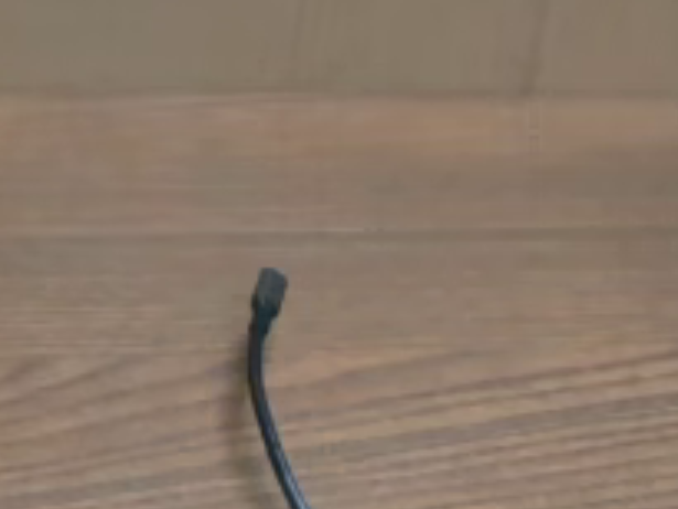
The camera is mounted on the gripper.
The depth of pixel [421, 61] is 0.654 meters.
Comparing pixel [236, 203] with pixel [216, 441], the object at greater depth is pixel [236, 203].
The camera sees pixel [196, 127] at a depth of 0.579 meters.
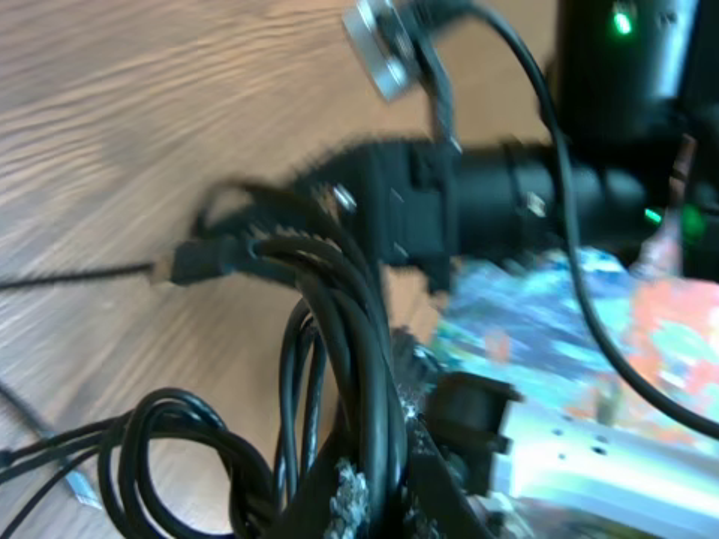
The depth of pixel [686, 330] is 0.870 meters.
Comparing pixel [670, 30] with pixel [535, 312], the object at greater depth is pixel [535, 312].
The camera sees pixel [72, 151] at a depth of 0.368 meters.
